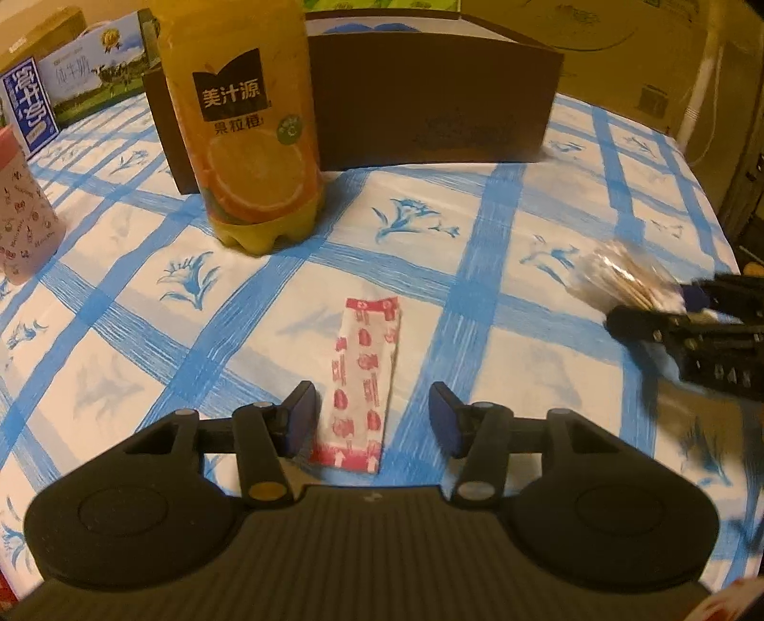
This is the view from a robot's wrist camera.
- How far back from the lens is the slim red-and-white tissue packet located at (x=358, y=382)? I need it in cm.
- 16.9 cm
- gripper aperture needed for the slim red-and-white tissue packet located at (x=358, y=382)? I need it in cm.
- 3.0 cm
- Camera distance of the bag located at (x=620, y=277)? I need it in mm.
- 178 mm
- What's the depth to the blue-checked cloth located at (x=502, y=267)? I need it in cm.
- 21.6 cm
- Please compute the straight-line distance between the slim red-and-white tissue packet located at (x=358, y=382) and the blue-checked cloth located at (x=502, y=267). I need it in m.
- 0.117 m
